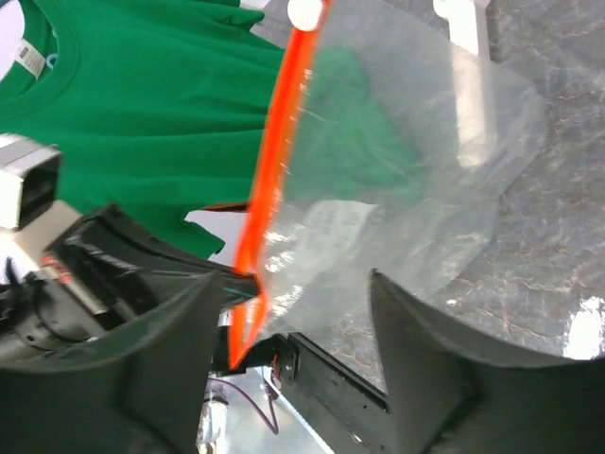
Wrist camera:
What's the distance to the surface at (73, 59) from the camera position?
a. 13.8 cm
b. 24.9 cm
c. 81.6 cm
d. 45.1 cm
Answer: d
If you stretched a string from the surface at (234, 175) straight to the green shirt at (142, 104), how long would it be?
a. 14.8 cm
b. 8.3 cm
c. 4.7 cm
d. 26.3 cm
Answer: a
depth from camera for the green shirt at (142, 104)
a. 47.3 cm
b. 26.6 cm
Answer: a
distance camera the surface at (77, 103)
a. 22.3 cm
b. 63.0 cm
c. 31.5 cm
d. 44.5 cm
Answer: d
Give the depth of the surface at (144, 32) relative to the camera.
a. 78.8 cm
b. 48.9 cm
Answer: b
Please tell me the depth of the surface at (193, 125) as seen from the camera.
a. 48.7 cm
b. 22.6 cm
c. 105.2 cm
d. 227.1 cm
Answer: a
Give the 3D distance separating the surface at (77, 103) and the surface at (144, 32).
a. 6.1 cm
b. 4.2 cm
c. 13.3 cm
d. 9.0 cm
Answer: c
